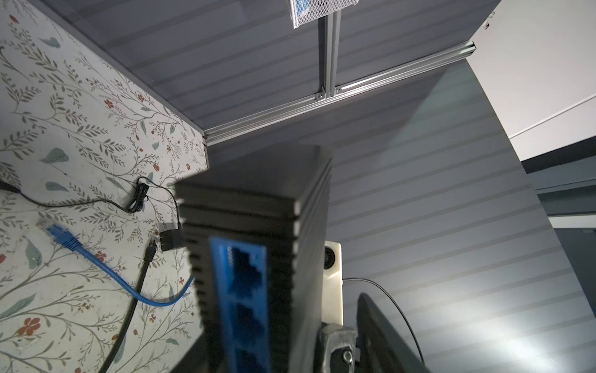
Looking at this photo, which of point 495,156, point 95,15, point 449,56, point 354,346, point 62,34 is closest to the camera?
point 354,346

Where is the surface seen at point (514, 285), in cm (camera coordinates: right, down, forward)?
(59.9, 25.4, 57.6)

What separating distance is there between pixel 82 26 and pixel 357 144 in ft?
2.242

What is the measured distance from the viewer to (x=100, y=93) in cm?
35.7

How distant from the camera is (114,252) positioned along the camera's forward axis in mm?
311

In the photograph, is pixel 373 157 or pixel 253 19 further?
pixel 373 157

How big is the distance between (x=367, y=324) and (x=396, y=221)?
2.082 ft

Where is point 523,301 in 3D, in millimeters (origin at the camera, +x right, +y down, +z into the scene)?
(614, 290, 568)

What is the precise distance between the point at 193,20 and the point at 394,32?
500mm

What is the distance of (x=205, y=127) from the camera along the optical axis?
2.446ft

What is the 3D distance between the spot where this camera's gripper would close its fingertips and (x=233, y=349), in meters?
0.046

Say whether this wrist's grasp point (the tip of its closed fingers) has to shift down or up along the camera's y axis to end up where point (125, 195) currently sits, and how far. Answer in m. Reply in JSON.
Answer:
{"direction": "up", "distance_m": 0.038}

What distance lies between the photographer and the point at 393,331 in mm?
70

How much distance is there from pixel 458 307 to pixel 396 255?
20.4cm

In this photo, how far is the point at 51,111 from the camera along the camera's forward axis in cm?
27.9

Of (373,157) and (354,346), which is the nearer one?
(354,346)

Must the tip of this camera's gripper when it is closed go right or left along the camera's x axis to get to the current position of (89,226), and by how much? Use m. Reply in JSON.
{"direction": "left", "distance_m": 0.287}

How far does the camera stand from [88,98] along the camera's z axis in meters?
0.335

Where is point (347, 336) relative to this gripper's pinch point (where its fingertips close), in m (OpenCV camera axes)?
(0.041, 0.062, 0.075)

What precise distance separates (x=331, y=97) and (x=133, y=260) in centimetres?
67.5

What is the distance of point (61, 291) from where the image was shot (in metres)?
0.241

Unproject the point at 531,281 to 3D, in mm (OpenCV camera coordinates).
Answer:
(641, 242, 573)

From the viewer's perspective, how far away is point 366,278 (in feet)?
2.060

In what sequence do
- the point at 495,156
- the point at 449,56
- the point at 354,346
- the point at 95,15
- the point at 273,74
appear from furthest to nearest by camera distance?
the point at 449,56 > the point at 495,156 > the point at 273,74 > the point at 95,15 > the point at 354,346

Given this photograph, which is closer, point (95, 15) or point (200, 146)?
point (95, 15)

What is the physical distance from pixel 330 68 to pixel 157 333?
67.7cm

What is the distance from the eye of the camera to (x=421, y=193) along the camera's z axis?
65.1cm
